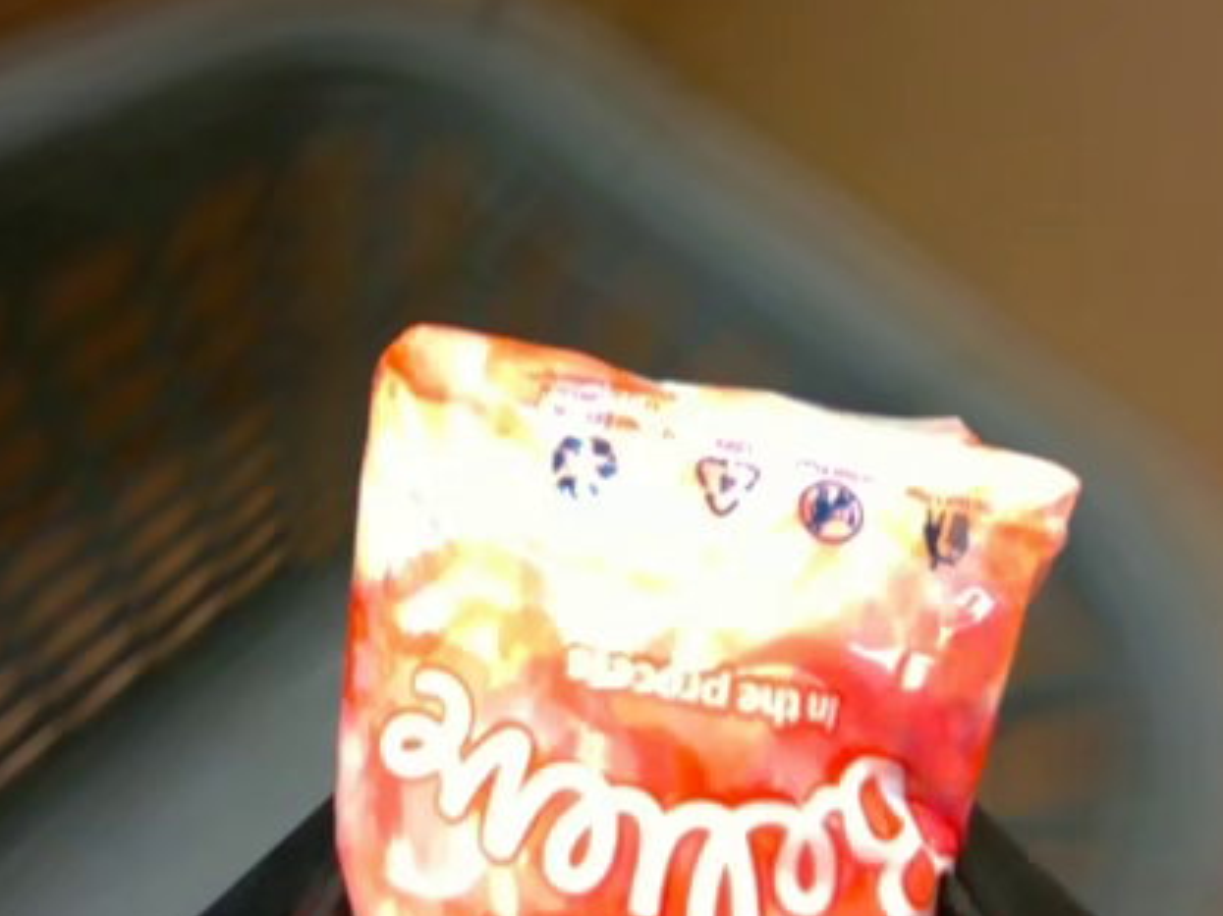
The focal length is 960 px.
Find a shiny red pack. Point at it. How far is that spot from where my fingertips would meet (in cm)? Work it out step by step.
Where the fingertips would meet: at (644, 790), depth: about 9.5 cm
Shiny red pack: at (699, 578), depth: about 6.5 cm
Ahead = object depth - fingertip depth = 6.5 - 9.5 = -3.0 cm
Right of the fingertips: about 0.4 cm
Down from the fingertips: about -2.5 cm
Total distance = sqrt(ahead^2 + right^2 + down^2) = sqrt((-3.0)^2 + 0.4^2 + (-2.5)^2) = 3.9 cm
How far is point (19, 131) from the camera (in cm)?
20.2
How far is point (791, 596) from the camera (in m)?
0.07
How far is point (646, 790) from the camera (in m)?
0.06
